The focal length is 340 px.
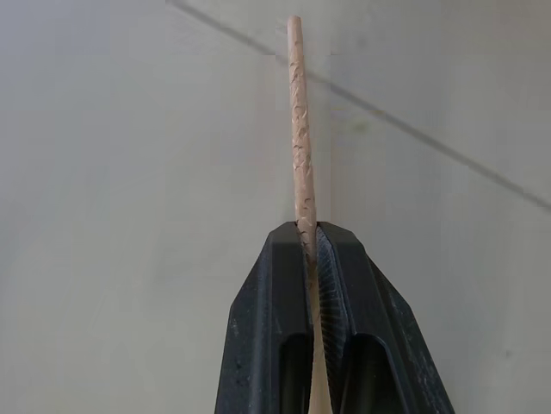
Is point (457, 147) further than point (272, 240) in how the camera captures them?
Yes

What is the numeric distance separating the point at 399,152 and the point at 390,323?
0.099 meters

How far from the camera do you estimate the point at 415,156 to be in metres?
0.147

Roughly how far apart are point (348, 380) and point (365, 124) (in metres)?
0.108

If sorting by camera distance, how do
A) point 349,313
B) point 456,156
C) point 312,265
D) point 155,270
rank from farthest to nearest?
point 456,156, point 155,270, point 312,265, point 349,313

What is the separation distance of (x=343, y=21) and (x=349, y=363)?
0.469 ft

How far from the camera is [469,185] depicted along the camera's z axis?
15.0 centimetres

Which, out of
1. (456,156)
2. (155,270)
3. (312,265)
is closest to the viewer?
(312,265)

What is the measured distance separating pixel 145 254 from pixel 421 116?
0.128 meters

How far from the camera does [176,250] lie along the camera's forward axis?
119 mm

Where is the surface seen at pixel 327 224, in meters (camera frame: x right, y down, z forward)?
(0.014, 0.004, 0.091)

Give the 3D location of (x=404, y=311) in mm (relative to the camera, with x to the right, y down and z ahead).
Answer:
(25, 20, 67)

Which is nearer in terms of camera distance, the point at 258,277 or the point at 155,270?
the point at 258,277

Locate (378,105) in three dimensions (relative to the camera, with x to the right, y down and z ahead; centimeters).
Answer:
(4.5, -4.5, 14.7)

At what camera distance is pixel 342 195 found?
0.136m

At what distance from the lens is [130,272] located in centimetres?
11.5

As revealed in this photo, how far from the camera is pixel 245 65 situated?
13.7 centimetres

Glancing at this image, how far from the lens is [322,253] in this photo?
83 mm

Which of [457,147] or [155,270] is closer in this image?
[155,270]

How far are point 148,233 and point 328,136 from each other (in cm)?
7.9

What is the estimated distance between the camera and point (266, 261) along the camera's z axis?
0.242 feet

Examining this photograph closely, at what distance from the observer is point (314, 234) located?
0.301ft

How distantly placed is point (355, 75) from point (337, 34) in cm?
2.0
